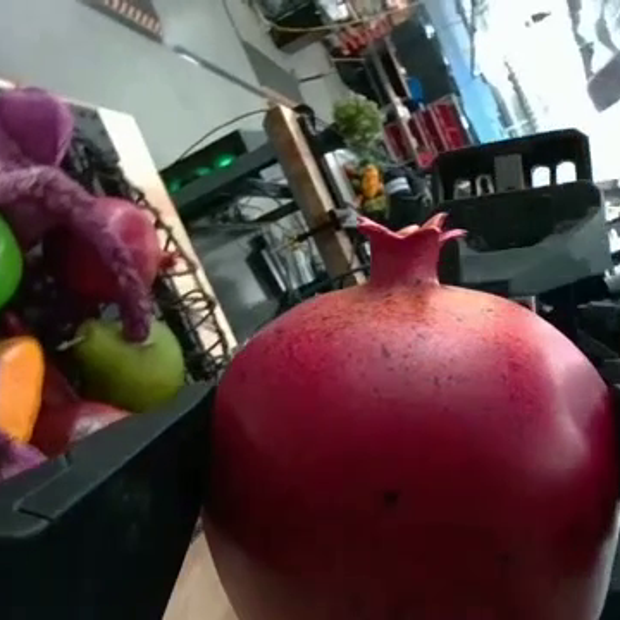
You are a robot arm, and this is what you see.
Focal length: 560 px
If the green fruit located at <131, 372> were in the middle of the frame, which direction, right or left, would the camera turn to put the pomegranate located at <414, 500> there instead?
right

Sorting the pomegranate and the green fruit located at <131, 372> by pixel x in ascending order, which comes first, the pomegranate or the green fruit located at <131, 372>?
the green fruit

